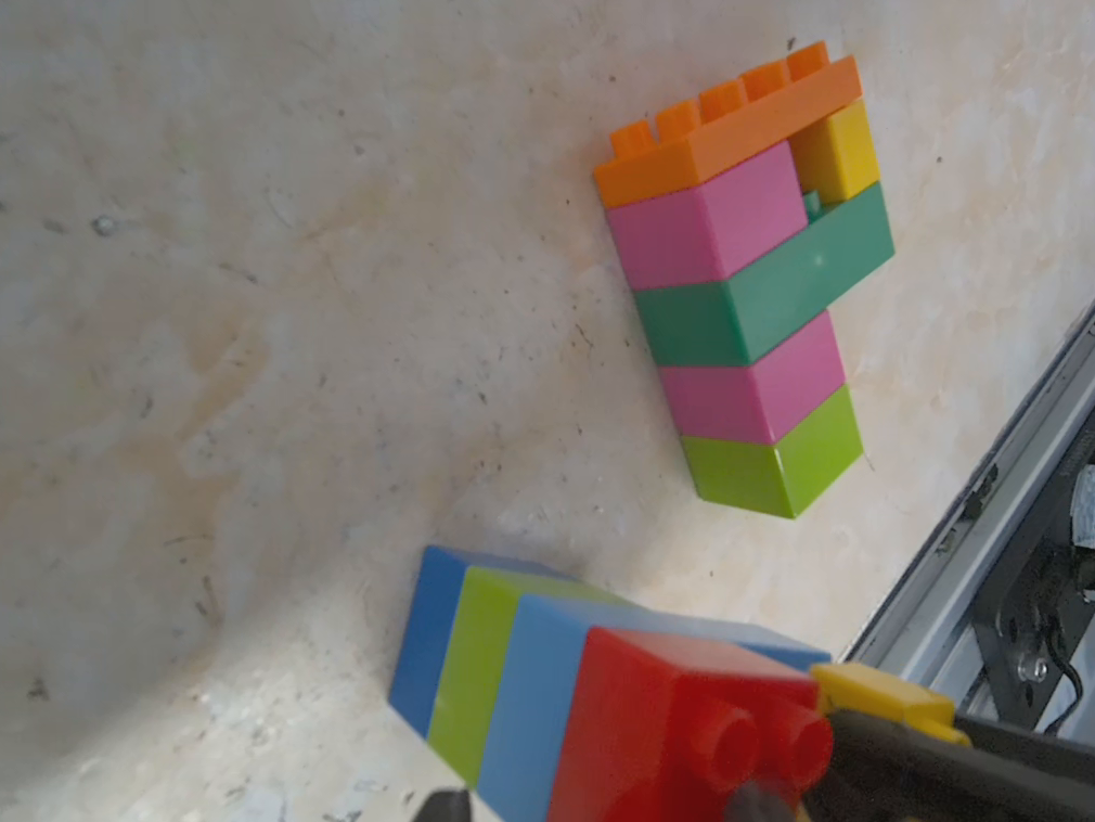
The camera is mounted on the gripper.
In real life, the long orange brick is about 0.065 m long.
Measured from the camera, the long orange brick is 0.142 m away.
